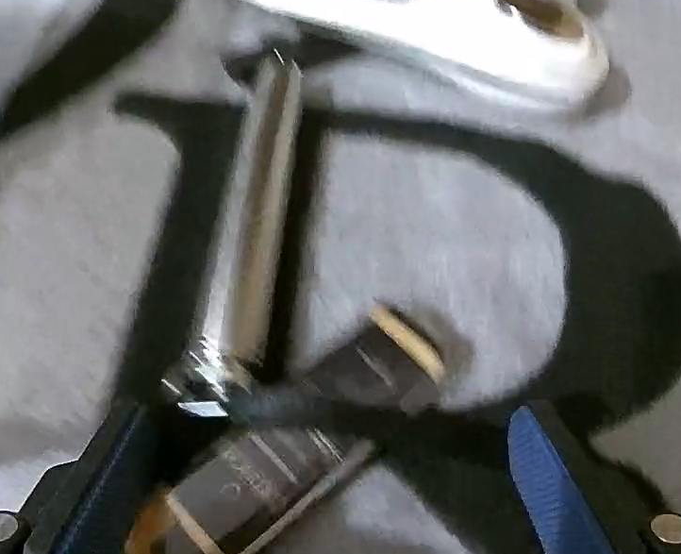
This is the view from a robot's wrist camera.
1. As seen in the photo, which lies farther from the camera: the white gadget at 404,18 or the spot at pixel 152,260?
the white gadget at 404,18
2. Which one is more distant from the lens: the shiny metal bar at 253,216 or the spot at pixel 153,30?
the spot at pixel 153,30
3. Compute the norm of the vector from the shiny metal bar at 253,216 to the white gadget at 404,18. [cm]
~8.7 cm
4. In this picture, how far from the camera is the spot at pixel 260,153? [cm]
~15.7 cm
